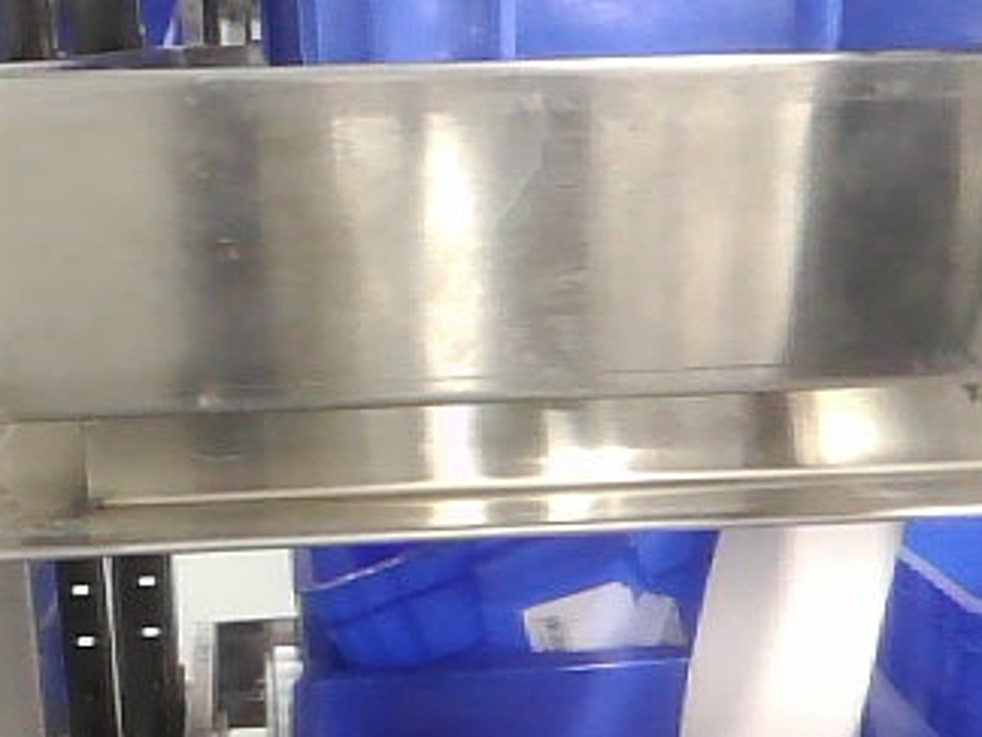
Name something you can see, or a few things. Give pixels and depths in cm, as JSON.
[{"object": "blue bin behind", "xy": [974, 626], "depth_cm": 103.7}]
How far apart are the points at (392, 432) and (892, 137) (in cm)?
12.5
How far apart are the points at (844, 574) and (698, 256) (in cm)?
64.0
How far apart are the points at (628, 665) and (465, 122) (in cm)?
68.2
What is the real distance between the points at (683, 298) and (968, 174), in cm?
6.4
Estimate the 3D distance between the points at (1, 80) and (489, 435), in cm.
13.3
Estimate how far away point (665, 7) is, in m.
0.31
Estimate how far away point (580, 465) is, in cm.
34.9
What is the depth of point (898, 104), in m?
0.30
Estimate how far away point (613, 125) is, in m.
0.30
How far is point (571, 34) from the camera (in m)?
0.31
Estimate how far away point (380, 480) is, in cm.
34.9
